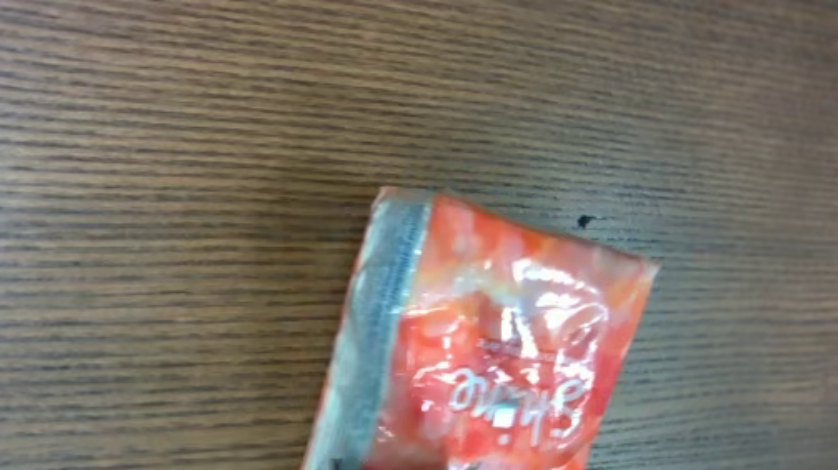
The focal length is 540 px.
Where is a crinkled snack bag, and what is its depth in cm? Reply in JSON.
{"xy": [495, 305], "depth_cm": 8.7}
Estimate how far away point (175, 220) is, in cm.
10.2
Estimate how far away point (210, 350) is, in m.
0.11
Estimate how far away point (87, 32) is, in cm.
9.2
